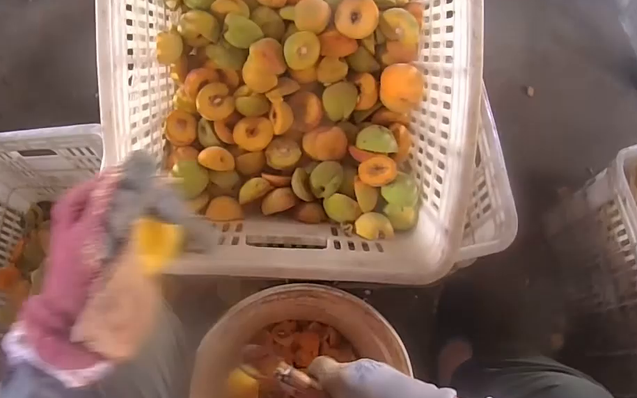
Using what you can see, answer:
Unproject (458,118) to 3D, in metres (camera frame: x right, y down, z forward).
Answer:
(0.138, -0.080, 0.399)

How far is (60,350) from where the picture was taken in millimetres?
209

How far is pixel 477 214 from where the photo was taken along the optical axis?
1.924ft

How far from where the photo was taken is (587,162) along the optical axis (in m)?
0.917

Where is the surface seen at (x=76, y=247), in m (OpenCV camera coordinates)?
(-0.136, 0.025, 0.214)

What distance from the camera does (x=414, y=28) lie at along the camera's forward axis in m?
0.455

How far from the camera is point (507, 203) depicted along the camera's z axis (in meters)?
0.503

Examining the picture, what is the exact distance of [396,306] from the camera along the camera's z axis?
0.722 m

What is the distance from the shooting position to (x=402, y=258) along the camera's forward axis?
17.88 inches

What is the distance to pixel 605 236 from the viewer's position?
60.6 centimetres

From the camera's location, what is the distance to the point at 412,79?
1.548 ft

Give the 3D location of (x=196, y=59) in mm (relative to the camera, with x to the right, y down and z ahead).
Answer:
(-158, -197, 555)
